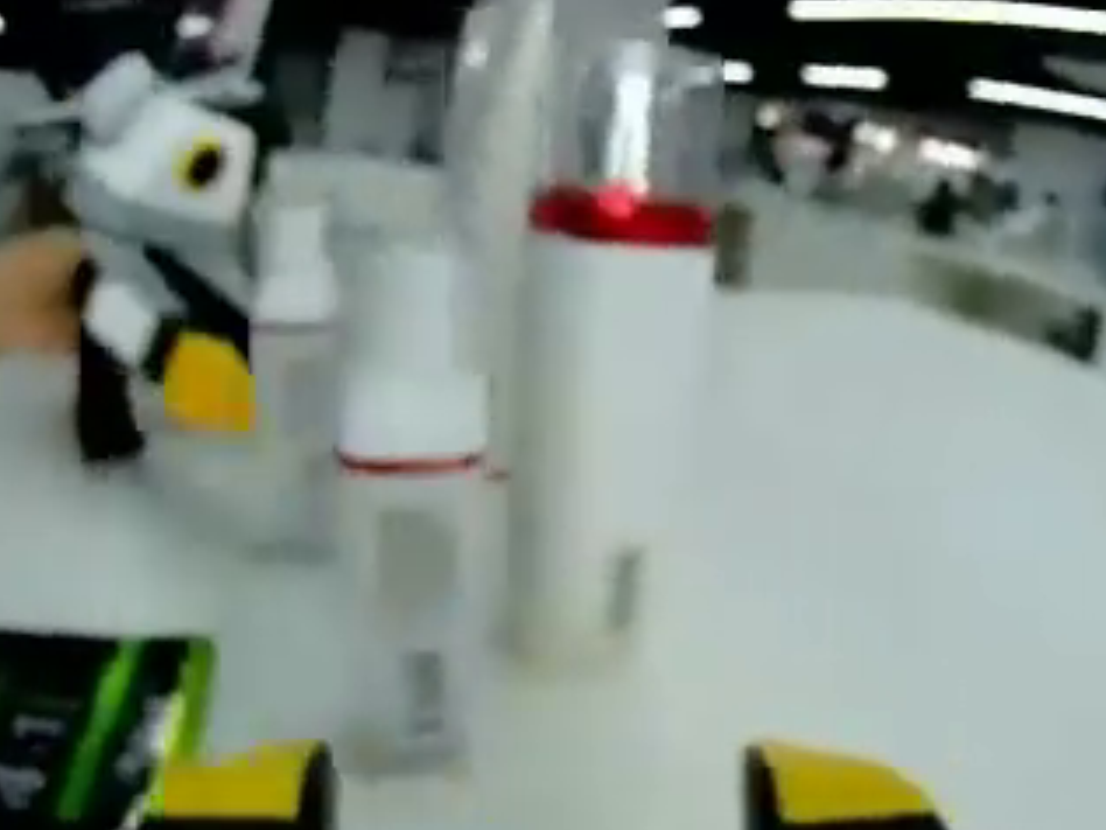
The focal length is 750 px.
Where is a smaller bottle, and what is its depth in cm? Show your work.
Position in the image: (411, 404)
Endpoints: (337, 507), (484, 507)
Span in the image = 484 - 337 = 147 px
Real span ≈ 2.7 cm
Depth = focal length * real span / span in the image = 750 * 2.7 / 147 = 13.8 cm
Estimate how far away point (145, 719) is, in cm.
16.0
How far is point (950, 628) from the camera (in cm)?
23.3
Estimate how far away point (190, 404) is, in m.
0.25
